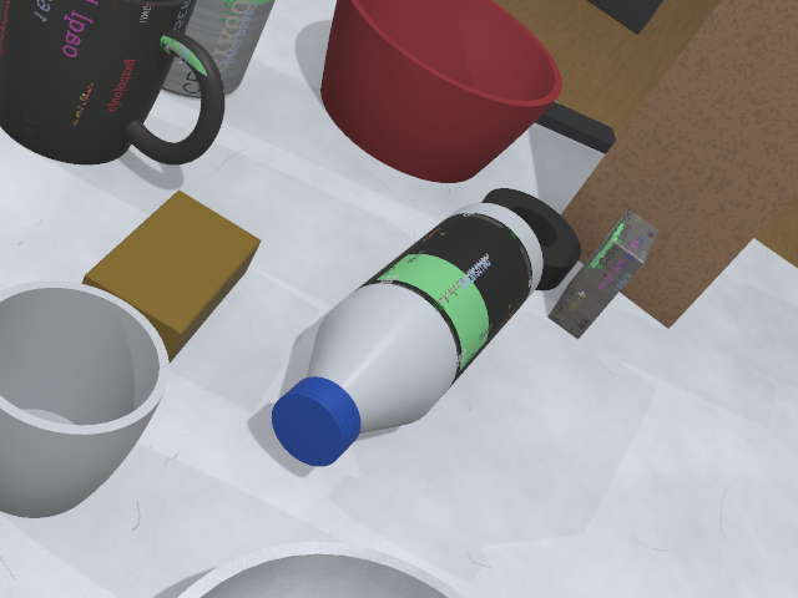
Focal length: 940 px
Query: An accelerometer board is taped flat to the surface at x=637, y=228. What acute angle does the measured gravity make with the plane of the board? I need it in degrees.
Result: 90
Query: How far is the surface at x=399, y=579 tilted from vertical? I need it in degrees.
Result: 2
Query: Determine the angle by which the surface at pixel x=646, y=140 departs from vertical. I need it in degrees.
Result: 0
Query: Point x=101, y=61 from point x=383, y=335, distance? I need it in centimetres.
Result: 16.1
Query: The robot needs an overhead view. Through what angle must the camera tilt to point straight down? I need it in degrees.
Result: 53
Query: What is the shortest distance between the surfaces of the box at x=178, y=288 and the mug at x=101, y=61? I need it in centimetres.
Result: 1.3
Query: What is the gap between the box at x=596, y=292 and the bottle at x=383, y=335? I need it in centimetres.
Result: 3.5
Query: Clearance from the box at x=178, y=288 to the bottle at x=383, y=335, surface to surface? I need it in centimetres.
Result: 4.2
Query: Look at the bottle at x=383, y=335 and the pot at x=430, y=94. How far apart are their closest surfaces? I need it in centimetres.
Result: 6.5
